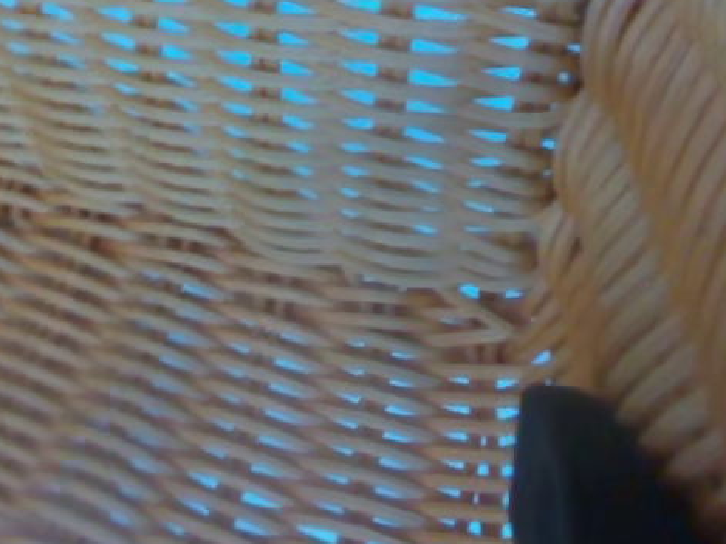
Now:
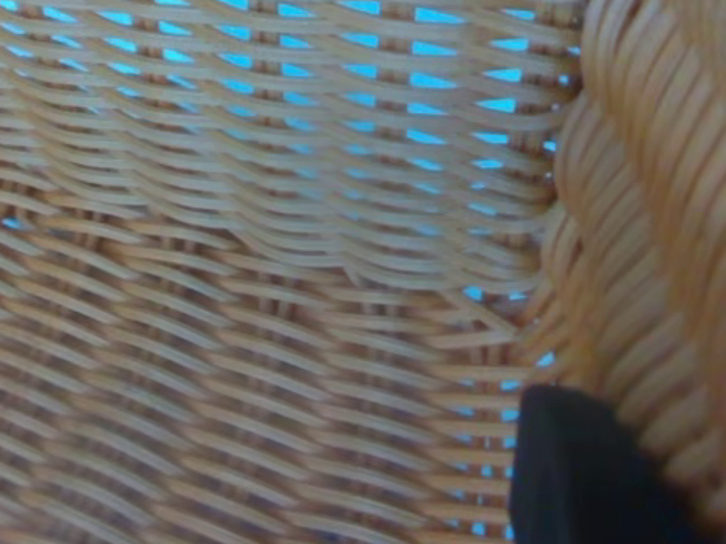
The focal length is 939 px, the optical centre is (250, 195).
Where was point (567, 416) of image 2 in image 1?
on the gripper
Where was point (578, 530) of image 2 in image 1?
on the gripper
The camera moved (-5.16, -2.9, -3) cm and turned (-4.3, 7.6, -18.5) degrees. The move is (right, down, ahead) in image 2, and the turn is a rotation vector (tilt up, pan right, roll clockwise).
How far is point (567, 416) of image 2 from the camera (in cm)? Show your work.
Same point in image 1: it moves with the camera, so can't triangulate
Estimated depth: about 11.0 cm
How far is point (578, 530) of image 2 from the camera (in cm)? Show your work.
Same point in image 1: it moves with the camera, so can't triangulate
Estimated depth: about 8.9 cm
